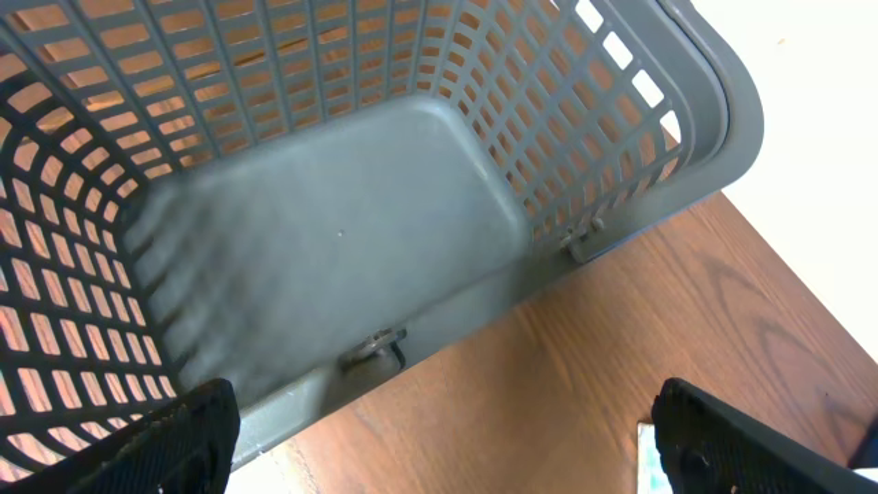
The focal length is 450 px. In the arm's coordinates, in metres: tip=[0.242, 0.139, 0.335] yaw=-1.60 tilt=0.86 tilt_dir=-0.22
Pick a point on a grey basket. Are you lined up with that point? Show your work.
Grey basket: at (312, 173)
Spot straight below the gripper: (358, 422)
Error right in the picture ≈ -0.067 m
Error up in the picture ≈ 0.240 m
Picture right, in the arm's axes = (cos(yaw), sin(yaw)) = (cos(-1.60), sin(-1.60)) = (-0.029, -1.000)
Picture up, in the arm's axes = (-sin(yaw), cos(yaw)) = (1.000, -0.029)
Move = error right · picture right + error up · picture up = -0.067 · (-0.029, -1.000) + 0.240 · (1.000, -0.029) = (0.242, 0.060) m
Goal = tip + move = (0.242, 0.139) + (0.242, 0.060) = (0.484, 0.199) m
Distance to move = √(0.242² + 0.060²) = 0.249 m
Lined up (within 0.02 m)? 0.249 ≥ 0.02, so no
